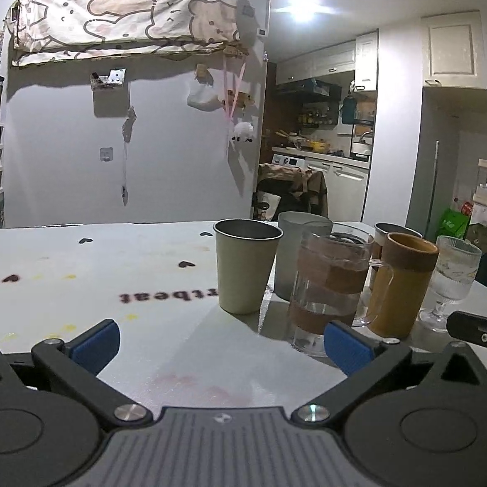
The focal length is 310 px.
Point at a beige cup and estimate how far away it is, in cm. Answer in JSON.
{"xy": [245, 265], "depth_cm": 34.5}
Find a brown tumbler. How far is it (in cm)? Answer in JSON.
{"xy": [399, 284], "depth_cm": 31.3}
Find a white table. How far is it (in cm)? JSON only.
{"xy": [148, 333], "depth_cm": 32.4}
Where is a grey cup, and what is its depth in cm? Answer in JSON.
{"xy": [287, 258], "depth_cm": 40.0}
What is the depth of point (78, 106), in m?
1.045
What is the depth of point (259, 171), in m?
1.439
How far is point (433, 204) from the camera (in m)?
1.695
